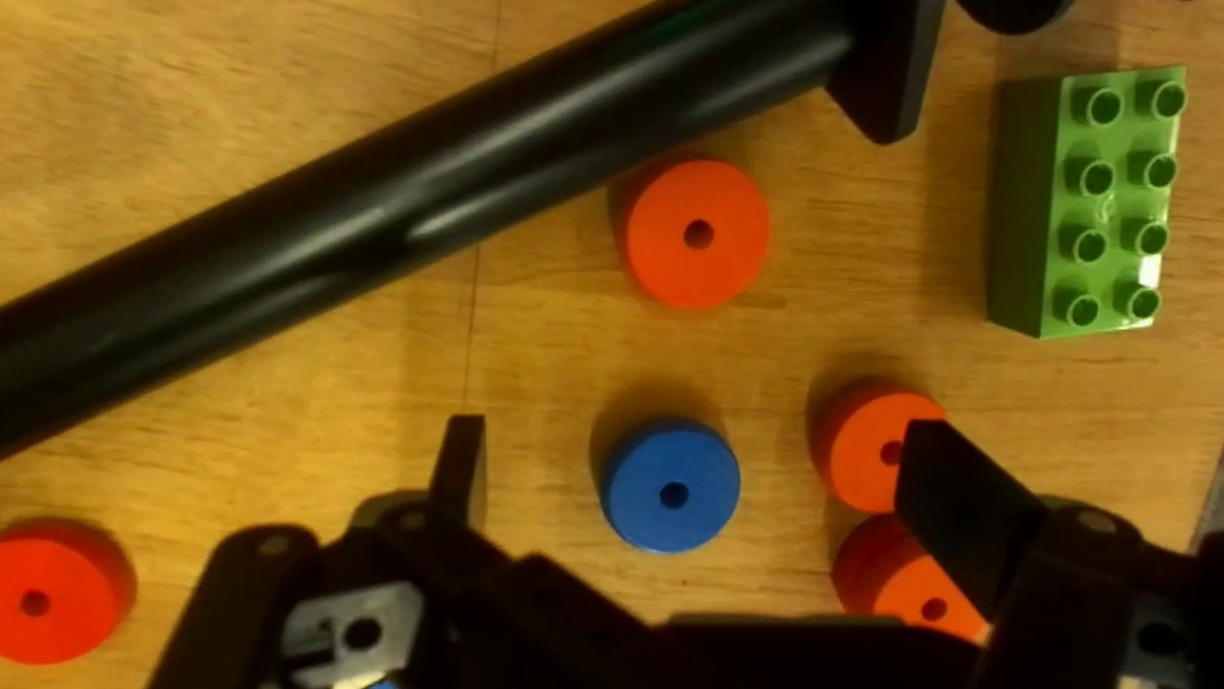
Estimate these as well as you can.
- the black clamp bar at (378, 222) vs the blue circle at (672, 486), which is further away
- The blue circle.
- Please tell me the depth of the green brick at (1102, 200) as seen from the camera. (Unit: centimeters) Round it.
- Around 18 cm.
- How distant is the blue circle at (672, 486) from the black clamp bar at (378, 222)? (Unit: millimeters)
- Around 109 mm.
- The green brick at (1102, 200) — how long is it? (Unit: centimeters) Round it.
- Around 6 cm.
